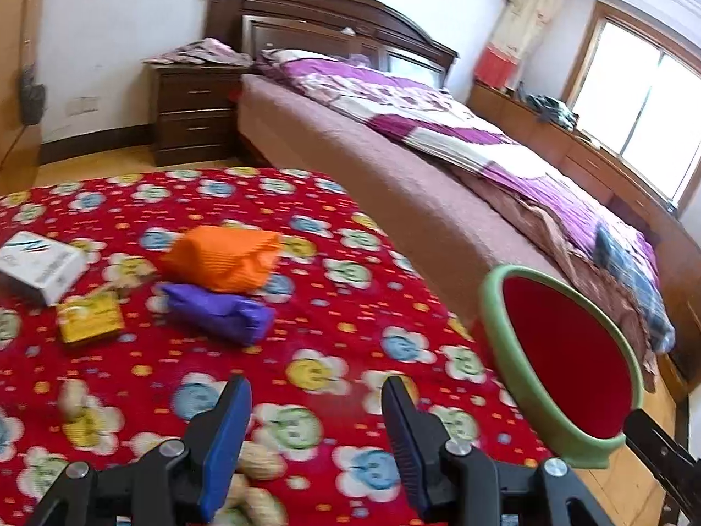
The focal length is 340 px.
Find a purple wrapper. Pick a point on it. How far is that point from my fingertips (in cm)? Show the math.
Where the fingertips would meet: at (319, 384), depth ≈ 13.1 cm
Purple wrapper: at (220, 312), depth ≈ 20.6 cm
Ahead = object depth - fingertip depth = 20.6 - 13.1 = 7.5 cm
Right of the fingertips ≈ -6.2 cm
Down from the fingertips ≈ -2.5 cm
Total distance = sqrt(ahead^2 + right^2 + down^2) = sqrt(7.5^2 + (-6.2)^2 + (-2.5)^2) = 10.0 cm
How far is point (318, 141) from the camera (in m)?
1.041
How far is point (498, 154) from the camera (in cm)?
123.9
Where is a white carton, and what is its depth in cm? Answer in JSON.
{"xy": [35, 266], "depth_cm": 18.9}
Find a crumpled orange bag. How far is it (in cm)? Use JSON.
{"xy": [220, 258], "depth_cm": 21.9}
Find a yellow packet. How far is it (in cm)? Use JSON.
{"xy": [90, 318], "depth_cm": 18.1}
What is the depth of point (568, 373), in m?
0.369
